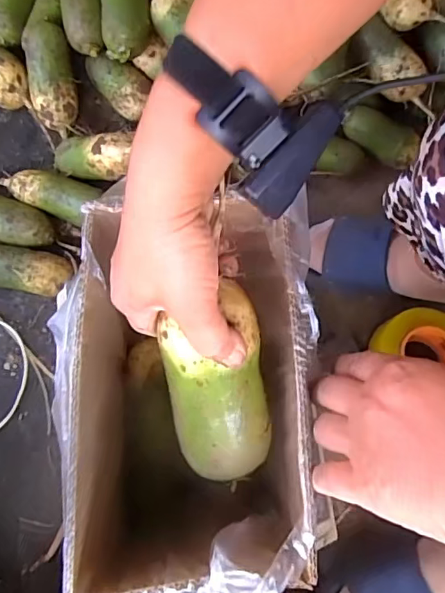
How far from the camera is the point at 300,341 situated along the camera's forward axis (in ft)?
1.104

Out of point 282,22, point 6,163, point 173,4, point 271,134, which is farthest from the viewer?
point 6,163

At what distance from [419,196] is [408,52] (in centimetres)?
40.5

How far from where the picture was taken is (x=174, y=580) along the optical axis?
12.16 inches

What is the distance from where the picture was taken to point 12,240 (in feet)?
2.141

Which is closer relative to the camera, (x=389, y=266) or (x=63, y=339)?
(x=63, y=339)

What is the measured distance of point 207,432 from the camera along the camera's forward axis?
0.344 meters

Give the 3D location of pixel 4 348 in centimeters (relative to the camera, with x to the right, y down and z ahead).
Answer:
(-29.0, 6.8, 66.8)

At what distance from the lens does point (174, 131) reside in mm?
244

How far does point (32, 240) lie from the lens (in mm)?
658

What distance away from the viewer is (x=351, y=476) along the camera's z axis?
28.6 centimetres

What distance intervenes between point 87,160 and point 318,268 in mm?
339

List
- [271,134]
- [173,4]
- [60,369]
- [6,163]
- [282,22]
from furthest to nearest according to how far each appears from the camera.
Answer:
[6,163]
[173,4]
[60,369]
[271,134]
[282,22]

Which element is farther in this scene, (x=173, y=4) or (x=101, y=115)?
(x=101, y=115)

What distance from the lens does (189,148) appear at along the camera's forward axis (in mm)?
249

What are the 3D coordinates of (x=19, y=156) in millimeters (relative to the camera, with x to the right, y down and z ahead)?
(-298, -206, 712)

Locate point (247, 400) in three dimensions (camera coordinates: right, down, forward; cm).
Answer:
(1.6, 6.8, 34.2)

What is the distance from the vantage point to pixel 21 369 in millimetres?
665

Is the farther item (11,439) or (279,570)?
(11,439)

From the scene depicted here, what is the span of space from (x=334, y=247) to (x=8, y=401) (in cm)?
47.4

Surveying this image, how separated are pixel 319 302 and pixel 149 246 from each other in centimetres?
44.2

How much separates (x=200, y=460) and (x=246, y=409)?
1.93 inches

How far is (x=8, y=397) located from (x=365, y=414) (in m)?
0.523
